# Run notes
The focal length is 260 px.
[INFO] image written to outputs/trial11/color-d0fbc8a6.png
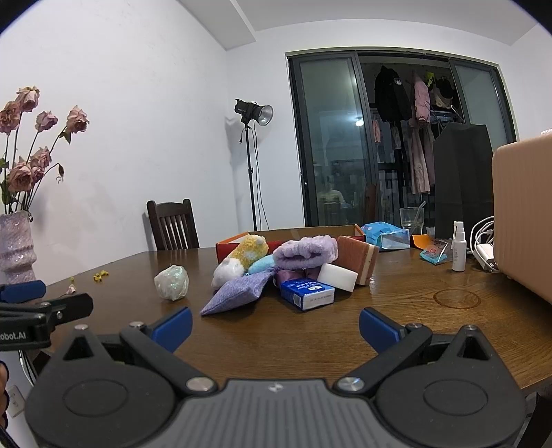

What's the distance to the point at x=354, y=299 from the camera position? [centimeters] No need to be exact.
36
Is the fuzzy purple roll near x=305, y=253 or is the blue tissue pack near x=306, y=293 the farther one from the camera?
fuzzy purple roll
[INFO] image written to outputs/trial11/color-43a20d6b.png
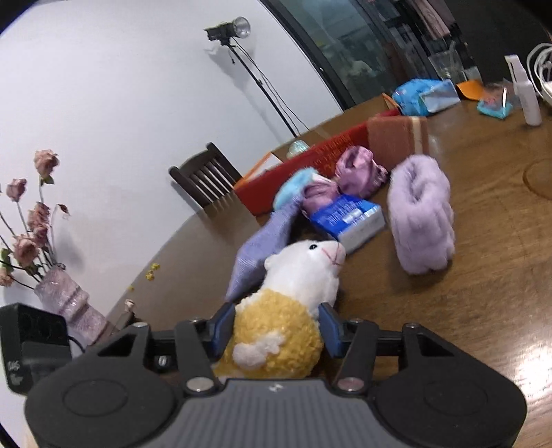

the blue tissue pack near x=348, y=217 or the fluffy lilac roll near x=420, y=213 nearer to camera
fluffy lilac roll
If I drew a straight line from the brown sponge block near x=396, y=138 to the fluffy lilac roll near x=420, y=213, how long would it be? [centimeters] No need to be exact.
16
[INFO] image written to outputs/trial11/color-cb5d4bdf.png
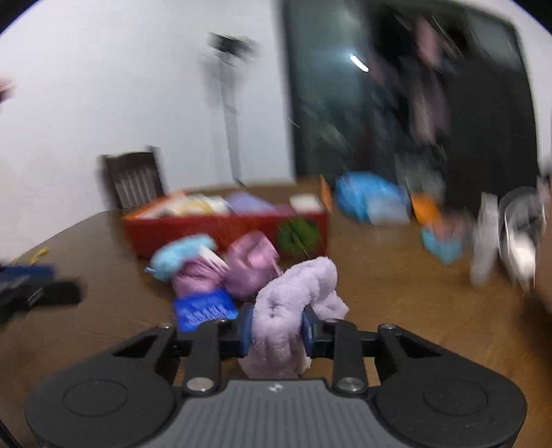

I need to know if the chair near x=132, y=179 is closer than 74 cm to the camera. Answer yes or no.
No.
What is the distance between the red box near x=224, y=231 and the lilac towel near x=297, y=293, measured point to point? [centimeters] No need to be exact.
23
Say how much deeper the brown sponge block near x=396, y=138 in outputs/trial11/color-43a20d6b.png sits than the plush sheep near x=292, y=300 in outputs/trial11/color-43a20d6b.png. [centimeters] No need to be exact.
12
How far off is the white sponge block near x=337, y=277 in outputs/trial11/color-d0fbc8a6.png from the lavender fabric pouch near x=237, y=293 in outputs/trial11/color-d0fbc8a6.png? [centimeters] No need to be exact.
15
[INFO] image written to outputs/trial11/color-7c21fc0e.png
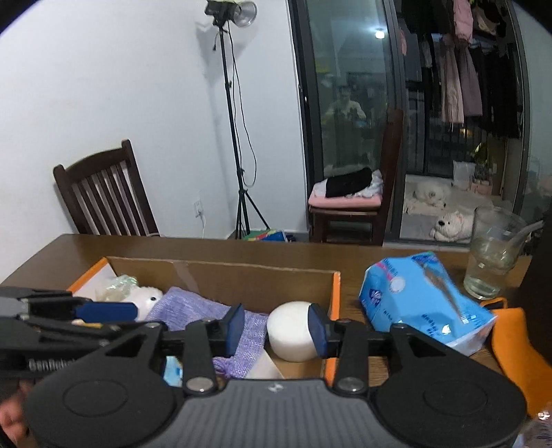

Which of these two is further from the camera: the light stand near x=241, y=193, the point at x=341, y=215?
light stand near x=241, y=193
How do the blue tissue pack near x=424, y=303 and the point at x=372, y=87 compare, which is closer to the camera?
blue tissue pack near x=424, y=303
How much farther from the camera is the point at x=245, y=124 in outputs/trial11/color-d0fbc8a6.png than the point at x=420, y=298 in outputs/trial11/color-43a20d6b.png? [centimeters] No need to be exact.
177
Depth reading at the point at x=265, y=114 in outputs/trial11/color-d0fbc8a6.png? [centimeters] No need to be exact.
183
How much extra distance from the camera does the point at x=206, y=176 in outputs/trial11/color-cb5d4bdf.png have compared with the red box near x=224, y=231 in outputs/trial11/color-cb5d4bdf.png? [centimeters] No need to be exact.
148
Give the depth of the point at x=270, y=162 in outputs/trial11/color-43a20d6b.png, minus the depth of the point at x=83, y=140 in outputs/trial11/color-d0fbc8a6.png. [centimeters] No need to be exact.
-10
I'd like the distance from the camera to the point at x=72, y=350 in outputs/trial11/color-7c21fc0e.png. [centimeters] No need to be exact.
9
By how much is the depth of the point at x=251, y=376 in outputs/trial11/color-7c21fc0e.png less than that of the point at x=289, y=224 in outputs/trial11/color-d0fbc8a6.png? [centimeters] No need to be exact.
195
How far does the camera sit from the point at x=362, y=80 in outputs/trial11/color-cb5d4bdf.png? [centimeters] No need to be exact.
157
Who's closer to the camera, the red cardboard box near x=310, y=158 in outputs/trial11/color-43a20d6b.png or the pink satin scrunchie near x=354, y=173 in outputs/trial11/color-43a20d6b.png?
pink satin scrunchie
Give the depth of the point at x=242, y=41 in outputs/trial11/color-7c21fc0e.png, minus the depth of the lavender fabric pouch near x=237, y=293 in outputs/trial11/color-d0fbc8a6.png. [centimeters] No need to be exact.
87
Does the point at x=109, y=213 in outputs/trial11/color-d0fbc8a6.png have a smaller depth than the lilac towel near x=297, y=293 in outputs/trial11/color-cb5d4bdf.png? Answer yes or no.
No.
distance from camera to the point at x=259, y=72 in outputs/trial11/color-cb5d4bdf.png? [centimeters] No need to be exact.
160
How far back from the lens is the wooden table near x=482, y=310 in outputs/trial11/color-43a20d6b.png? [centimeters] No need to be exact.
11
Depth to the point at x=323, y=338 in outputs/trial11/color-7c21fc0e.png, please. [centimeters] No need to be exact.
10
